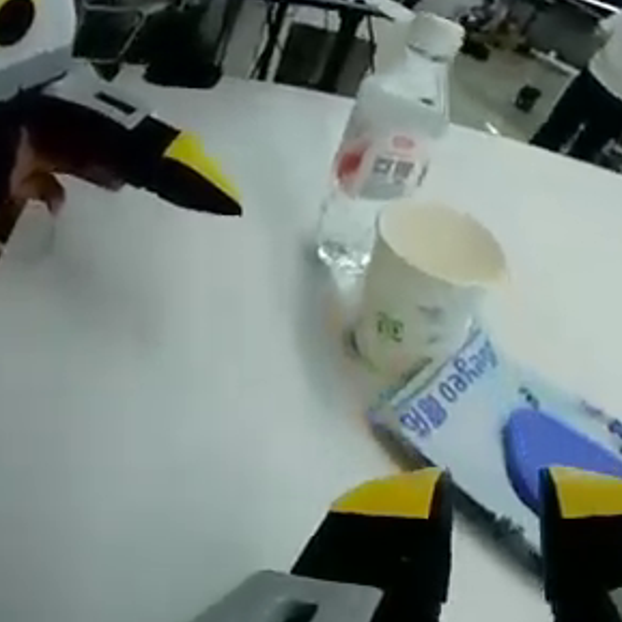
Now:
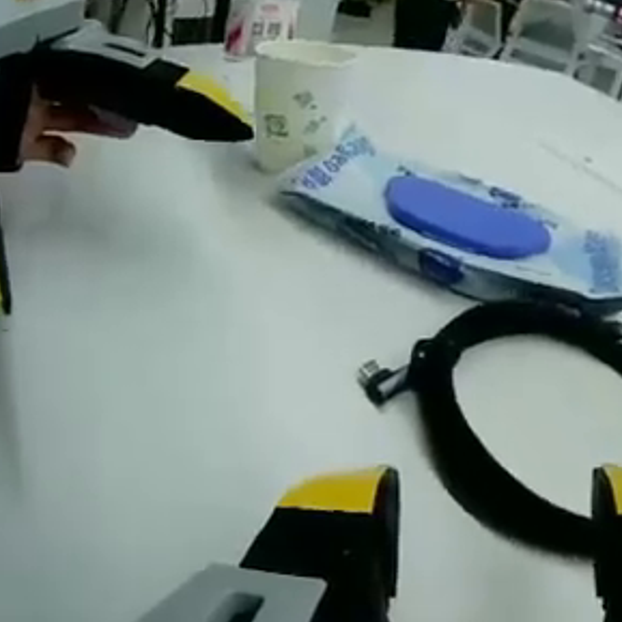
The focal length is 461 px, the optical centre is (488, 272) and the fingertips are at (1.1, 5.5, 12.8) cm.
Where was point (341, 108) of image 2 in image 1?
[470, 313]
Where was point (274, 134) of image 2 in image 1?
[385, 334]
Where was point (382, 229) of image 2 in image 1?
[503, 522]
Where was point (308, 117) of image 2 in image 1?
[432, 331]
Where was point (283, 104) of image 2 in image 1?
[403, 309]
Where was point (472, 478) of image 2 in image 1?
out of view
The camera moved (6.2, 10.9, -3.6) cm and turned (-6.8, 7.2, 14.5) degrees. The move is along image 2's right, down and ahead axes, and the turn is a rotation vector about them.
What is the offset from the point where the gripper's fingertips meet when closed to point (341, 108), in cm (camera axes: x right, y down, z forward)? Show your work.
Same point in image 1: (470, 313)
Lens distortion: too large to triangulate
Depth by eye: about 27.9 cm
Right of the camera: about -9.7 cm
Down from the camera: about -10.8 cm
From the fingertips = (right, down, depth) - fingertips = (-9.7, -10.8, 27.9) - (1.1, 5.5, 12.8) = (-10.8, -16.3, 15.1) cm
Between the fingers? no
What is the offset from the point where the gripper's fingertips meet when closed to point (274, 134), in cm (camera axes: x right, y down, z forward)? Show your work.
Same point in image 1: (385, 334)
Lens distortion: too large to triangulate
Depth by eye: about 26.1 cm
Right of the camera: about -13.7 cm
Down from the camera: about -8.8 cm
From the fingertips = (right, down, depth) - fingertips = (-13.7, -8.8, 26.1) - (1.1, 5.5, 12.8) = (-14.8, -14.3, 13.3) cm
Between the fingers? no
